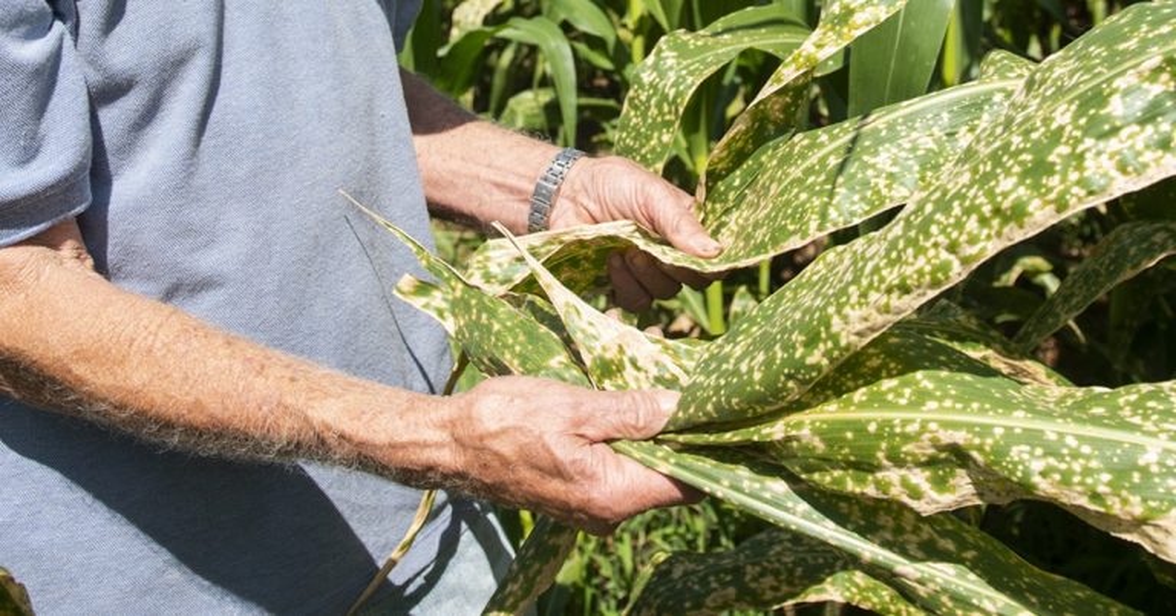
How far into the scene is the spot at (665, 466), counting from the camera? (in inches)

49

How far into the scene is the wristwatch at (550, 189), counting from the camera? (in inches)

61

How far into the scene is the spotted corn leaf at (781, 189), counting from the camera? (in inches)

54

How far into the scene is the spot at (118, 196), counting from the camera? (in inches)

53

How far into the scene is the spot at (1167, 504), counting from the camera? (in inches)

43

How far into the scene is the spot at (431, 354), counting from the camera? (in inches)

61

